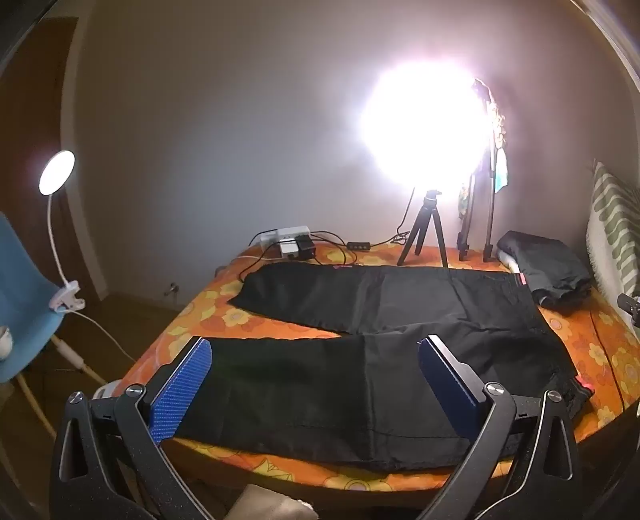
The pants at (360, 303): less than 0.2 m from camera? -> no
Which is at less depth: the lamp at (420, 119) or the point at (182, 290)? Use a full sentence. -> From the camera's viewpoint, the closer of the lamp at (420, 119) and the point at (182, 290) is the lamp at (420, 119).
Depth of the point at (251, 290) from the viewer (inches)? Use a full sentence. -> From the viewpoint of this photo, the point at (251, 290) is 20.9 in away.
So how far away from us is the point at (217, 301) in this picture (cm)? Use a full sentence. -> The point at (217, 301) has a depth from the camera of 52.2 cm.
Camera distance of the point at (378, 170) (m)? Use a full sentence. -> The point at (378, 170) appears at a camera distance of 0.632 m.
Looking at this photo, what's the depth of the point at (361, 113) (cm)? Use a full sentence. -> Looking through the camera, the point at (361, 113) is about 56.4 cm away.
